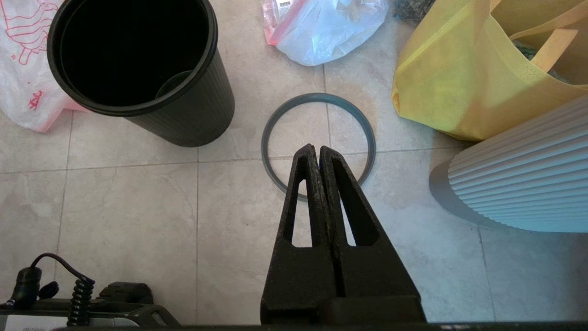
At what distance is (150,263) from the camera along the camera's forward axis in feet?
2.07

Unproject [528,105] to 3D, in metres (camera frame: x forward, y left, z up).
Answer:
(0.400, -0.323, 0.085)

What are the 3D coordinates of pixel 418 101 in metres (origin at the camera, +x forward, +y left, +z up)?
(0.607, -0.256, 0.135)

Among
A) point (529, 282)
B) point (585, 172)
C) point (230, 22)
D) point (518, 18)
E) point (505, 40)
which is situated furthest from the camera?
point (230, 22)

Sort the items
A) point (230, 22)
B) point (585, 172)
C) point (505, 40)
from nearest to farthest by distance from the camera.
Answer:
point (585, 172) < point (505, 40) < point (230, 22)

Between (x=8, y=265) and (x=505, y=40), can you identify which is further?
(x=8, y=265)

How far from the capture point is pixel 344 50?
66.0cm

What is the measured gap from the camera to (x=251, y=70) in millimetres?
717

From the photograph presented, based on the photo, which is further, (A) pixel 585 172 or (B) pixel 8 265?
(B) pixel 8 265

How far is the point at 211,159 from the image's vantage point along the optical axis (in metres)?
0.68

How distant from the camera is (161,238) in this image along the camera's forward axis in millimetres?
641

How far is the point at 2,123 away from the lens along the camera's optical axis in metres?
0.70

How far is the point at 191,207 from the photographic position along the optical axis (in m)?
0.66

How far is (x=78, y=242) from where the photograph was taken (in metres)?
0.64

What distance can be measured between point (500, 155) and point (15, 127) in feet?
3.32

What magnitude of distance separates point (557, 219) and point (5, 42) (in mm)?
1094

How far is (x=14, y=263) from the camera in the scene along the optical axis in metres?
0.63

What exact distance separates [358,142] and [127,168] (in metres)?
0.54

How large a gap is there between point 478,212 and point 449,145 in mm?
188

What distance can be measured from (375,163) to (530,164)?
32.8cm

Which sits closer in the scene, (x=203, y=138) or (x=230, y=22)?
(x=203, y=138)

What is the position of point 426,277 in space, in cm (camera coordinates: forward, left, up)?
(61.6, -27.9, -23.4)

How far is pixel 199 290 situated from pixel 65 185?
1.296 ft
